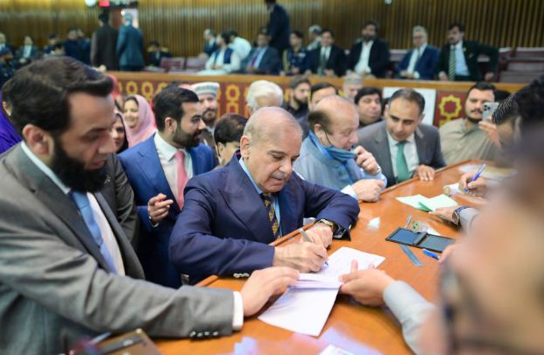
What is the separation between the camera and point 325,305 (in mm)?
1300

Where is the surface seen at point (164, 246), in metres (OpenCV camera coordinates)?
(-0.67, 0.43, 2.57)

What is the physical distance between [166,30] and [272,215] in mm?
14878

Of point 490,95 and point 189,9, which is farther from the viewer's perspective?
point 189,9

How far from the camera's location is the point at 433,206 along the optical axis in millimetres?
2393

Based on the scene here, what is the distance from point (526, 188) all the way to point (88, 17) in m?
18.7

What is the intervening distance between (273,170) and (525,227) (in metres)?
1.48

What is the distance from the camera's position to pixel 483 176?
270 centimetres

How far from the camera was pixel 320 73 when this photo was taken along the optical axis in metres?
8.36

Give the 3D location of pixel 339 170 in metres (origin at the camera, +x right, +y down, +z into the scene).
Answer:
(0.47, -0.05, 2.82)

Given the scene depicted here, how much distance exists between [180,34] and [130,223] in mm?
14040

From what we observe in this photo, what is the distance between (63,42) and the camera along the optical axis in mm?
14300

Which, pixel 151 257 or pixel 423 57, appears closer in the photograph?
pixel 151 257

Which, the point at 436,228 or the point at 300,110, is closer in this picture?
the point at 436,228

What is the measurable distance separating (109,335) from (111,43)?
919cm

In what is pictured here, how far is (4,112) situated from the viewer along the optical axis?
110 inches

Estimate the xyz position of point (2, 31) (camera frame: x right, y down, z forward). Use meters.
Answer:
(-11.27, -6.12, 17.35)

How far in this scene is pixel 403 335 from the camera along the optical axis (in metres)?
1.16

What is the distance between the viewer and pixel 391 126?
3487 millimetres

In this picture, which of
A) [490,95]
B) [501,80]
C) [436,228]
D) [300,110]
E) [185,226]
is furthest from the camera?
[501,80]

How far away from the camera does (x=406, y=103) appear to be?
3.36 metres

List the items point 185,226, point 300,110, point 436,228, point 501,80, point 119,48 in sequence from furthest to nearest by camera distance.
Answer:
point 119,48 → point 501,80 → point 300,110 → point 436,228 → point 185,226

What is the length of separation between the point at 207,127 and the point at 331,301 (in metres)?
3.17
